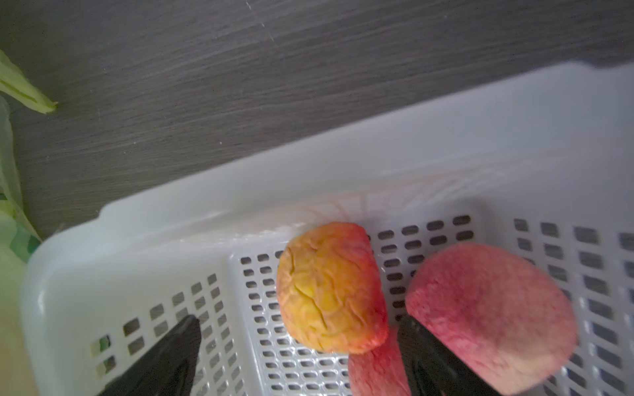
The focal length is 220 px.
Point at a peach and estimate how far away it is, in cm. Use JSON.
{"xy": [333, 310], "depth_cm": 10.5}
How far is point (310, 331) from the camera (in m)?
0.11
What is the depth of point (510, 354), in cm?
9.3
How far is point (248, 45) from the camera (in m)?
0.17
